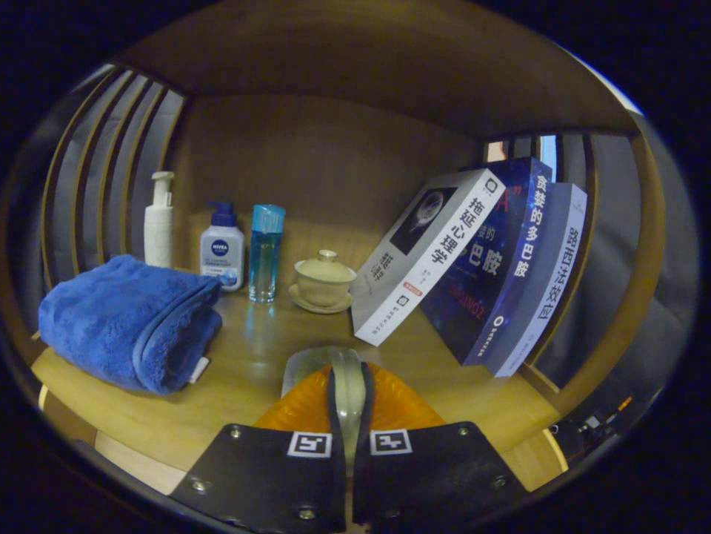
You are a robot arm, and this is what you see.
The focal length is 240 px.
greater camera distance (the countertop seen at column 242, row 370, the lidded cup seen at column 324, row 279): lidded cup
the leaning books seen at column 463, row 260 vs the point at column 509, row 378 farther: leaning books seen at column 463, row 260
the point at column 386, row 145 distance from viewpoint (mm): 341
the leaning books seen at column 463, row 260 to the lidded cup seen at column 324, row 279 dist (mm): 177
